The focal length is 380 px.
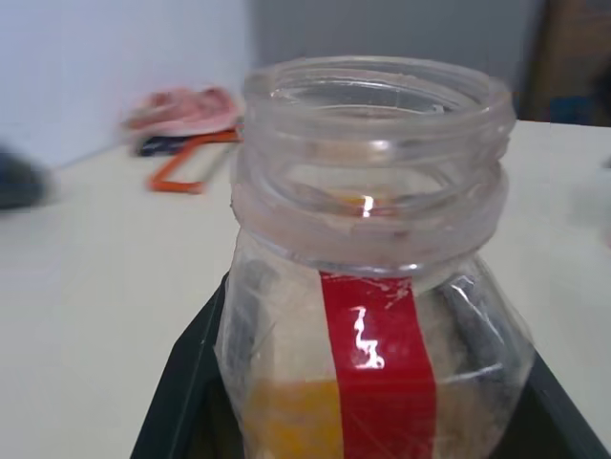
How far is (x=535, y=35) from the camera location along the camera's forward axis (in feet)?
2.653

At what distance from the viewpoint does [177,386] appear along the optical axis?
0.062m

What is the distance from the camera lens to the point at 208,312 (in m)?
0.074

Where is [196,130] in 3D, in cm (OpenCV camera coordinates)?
(-15.8, -14.7, 54.7)

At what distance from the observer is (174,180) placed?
0.448 metres

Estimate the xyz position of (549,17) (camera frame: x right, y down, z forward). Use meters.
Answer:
(0.540, -0.469, 0.809)

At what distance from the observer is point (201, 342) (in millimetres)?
68

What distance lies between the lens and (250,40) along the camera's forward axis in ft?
2.775

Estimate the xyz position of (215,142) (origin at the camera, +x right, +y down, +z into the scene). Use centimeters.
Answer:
(-13.0, -13.0, 54.7)

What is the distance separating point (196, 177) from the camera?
45.6cm

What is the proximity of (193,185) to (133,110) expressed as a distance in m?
0.252

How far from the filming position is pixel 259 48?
842mm

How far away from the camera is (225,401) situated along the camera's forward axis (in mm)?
64
